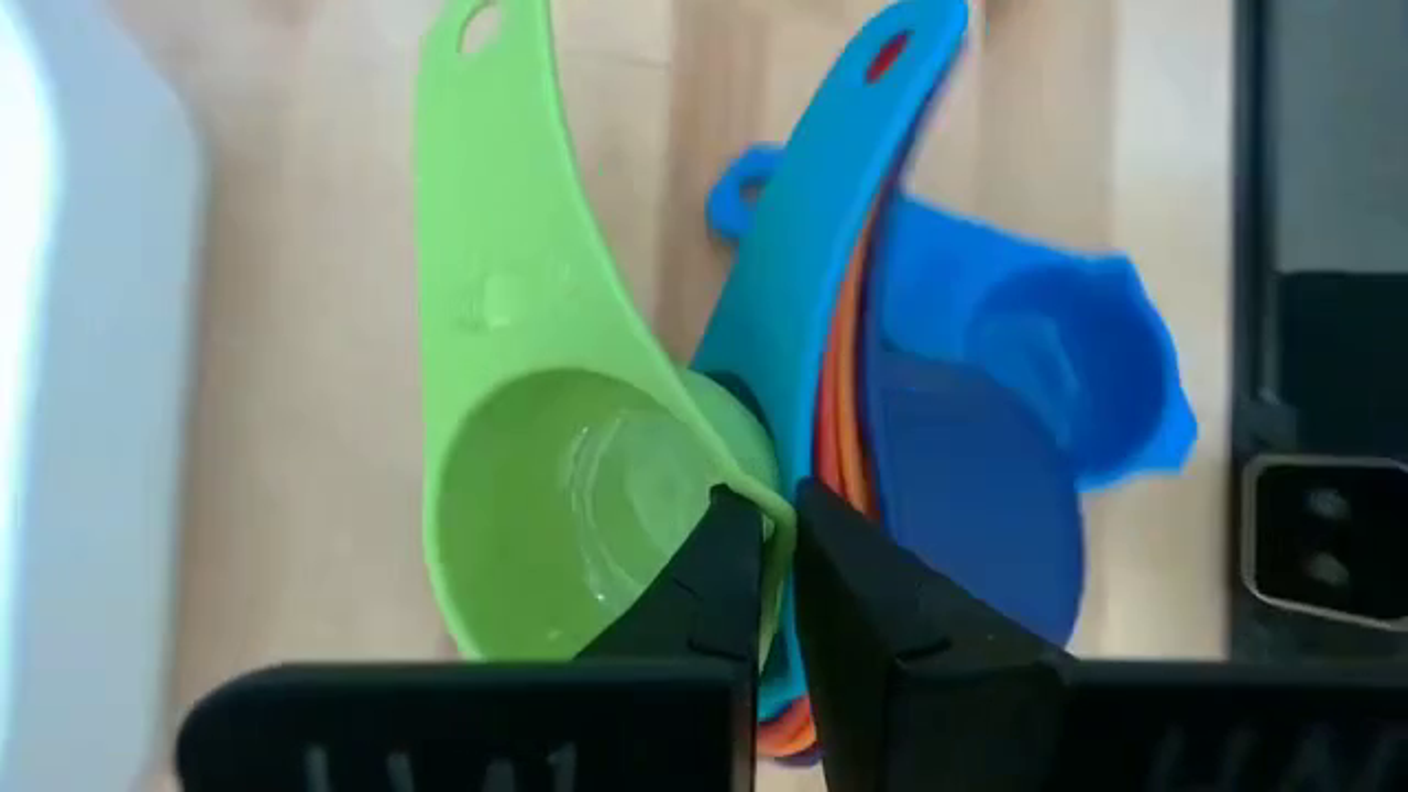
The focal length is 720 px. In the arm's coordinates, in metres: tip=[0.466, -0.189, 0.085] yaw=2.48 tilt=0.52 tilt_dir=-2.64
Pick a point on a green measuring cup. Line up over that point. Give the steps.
Green measuring cup: pixel (551, 476)
Where the gripper would land: (679, 512)
Error right in the picture ≈ -0.034 m
Error up in the picture ≈ 0.008 m
Picture right, in the arm's axes = (cos(yaw), sin(yaw)) = (cos(2.48), sin(2.48)) = (-0.789, 0.614)
Picture up, in the arm's axes = (-sin(yaw), cos(yaw)) = (-0.614, -0.789)
Move = error right × picture right + error up × picture up = -0.034 × (-0.789, 0.614) + 0.008 × (-0.614, -0.789) = (0.022, -0.027) m
New position = tip + move = (0.466, -0.189) + (0.022, -0.027) = (0.488, -0.216) m
Length of the move = √(0.022² + (-0.027)²) = 0.035 m
Lined up to begin with (within 0.02 m)? 0.035 ≥ 0.02, so no
